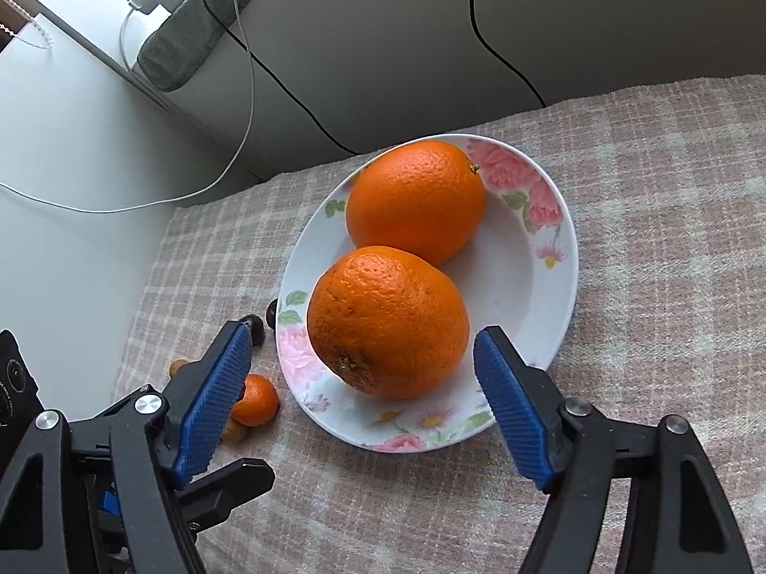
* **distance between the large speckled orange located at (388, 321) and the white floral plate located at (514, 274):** 7.5 cm
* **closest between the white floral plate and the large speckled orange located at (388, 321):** The large speckled orange
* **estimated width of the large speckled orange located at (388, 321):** 6.8 cm
